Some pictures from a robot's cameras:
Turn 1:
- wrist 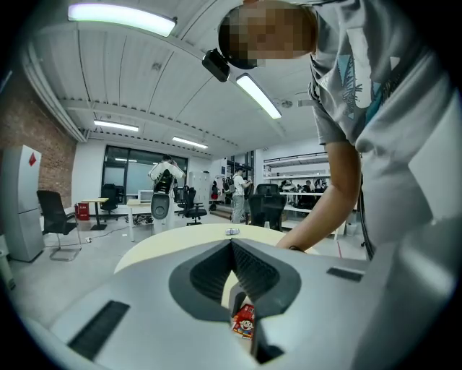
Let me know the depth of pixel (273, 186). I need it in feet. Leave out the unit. 4.9
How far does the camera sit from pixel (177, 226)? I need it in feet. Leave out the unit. 7.8
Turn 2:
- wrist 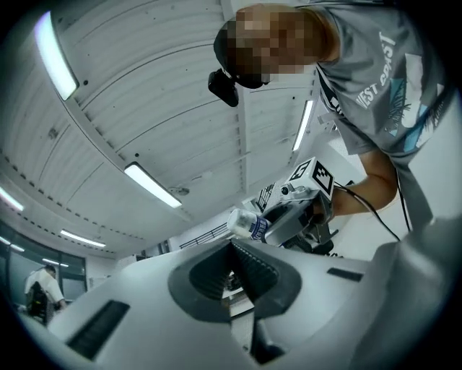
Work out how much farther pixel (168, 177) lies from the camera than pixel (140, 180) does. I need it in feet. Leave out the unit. 2.3
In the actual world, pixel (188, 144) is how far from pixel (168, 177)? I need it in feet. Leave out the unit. 2.6
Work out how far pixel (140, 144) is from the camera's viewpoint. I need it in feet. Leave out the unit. 4.0
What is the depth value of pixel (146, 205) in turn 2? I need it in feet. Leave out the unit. 7.1
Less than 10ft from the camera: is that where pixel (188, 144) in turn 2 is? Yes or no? yes
